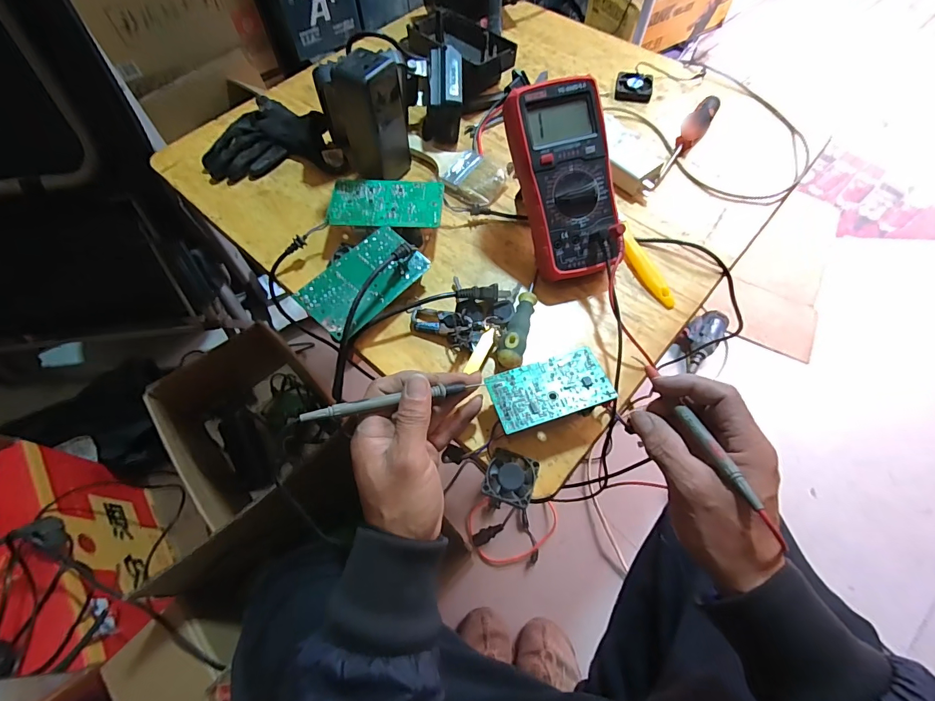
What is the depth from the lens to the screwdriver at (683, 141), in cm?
53.3
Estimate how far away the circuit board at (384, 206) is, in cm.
47.9
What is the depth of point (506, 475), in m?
0.345
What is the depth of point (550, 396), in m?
0.353
